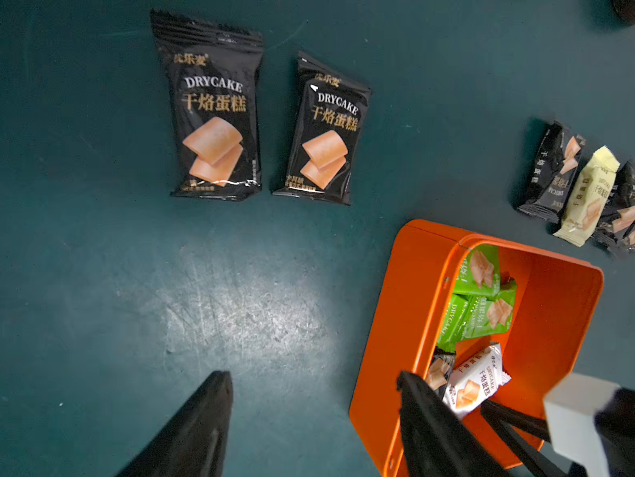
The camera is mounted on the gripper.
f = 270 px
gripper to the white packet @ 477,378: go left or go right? right
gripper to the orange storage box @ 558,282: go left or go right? right
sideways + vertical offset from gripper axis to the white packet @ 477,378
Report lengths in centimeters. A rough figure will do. right: 16 cm, down: 15 cm
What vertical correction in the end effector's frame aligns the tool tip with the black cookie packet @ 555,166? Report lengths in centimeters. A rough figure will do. up: 3 cm
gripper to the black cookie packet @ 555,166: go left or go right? right
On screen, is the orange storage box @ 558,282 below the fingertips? no
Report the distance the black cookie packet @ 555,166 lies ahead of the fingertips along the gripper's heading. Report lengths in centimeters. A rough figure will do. 18 cm
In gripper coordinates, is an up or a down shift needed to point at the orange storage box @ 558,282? down
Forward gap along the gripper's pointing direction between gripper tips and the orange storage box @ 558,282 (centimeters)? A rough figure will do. 15 cm
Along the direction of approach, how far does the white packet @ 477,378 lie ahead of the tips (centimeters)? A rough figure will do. 11 cm
